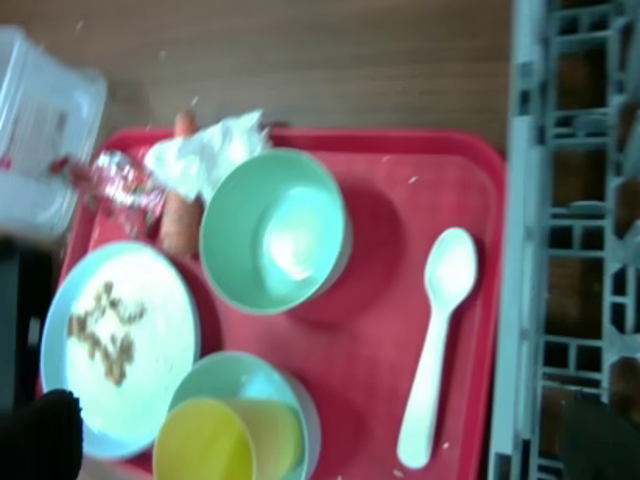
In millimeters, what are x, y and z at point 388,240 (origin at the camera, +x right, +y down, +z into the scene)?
(50, 0, 368)

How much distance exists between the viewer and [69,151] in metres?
0.512

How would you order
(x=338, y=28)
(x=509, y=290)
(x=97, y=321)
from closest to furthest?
(x=509, y=290) < (x=338, y=28) < (x=97, y=321)

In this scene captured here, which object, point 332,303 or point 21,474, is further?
point 332,303

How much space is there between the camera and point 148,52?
1.718 feet

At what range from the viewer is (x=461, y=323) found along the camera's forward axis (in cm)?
33.4

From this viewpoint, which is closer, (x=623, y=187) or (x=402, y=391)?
(x=623, y=187)

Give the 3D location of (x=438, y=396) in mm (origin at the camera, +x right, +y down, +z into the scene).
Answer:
(77, 101, 328)

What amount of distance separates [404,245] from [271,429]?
6.01 inches

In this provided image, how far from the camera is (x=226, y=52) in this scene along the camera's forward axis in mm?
476

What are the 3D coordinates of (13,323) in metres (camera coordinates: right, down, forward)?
(-0.324, 0.088, 0.531)

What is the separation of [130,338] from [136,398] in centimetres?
5.1

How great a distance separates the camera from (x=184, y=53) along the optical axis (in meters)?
0.500

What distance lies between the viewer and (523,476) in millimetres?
270

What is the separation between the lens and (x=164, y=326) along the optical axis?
1.420 ft

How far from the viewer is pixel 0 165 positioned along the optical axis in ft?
1.477

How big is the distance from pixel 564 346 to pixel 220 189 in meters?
0.258

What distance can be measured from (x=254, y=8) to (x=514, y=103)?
311mm

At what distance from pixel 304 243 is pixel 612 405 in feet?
0.747

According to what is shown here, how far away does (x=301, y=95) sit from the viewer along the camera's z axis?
428 millimetres

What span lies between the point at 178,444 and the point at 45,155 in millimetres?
328

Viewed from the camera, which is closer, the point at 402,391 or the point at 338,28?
the point at 402,391

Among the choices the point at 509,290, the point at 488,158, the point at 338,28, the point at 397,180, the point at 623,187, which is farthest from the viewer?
the point at 338,28
